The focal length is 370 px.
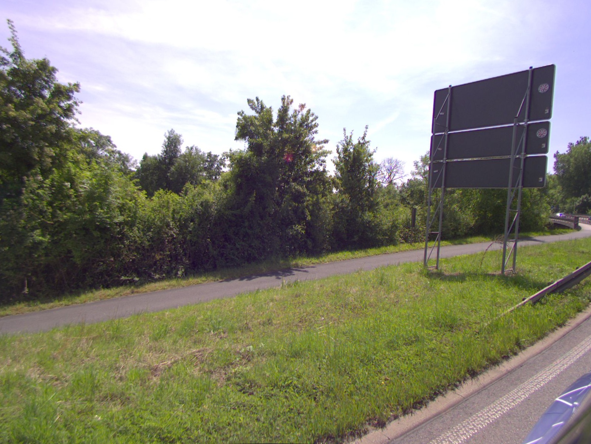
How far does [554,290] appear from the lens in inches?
271

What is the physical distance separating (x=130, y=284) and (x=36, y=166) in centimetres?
421

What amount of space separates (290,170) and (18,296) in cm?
1115

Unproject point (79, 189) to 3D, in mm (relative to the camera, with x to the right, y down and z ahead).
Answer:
(-6372, -917, 10438)

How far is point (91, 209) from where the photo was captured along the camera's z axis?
1119cm

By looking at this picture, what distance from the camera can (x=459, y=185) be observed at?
1074 cm

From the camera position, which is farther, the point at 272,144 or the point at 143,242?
the point at 272,144

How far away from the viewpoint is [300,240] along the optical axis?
50.0 ft

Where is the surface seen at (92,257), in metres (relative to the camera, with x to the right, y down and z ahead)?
(-6.17, 1.05, 10.81)

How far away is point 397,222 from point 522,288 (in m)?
11.7

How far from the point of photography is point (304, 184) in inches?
626

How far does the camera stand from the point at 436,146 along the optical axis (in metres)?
11.3

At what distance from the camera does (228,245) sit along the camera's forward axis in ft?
42.3

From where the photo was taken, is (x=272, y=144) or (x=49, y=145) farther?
(x=272, y=144)

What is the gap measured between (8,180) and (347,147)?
46.7 ft

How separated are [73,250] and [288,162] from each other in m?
8.50

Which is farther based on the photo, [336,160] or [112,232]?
[336,160]

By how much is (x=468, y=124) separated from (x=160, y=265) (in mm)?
10146

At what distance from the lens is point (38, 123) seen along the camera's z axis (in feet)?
35.1

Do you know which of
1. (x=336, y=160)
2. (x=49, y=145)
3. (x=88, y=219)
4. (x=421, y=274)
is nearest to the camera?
(x=421, y=274)

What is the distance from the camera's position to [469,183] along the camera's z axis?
34.6ft

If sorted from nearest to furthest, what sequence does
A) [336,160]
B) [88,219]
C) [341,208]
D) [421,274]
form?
[421,274] < [88,219] < [341,208] < [336,160]

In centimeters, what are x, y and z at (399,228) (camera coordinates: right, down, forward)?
(535, 31, 1929)
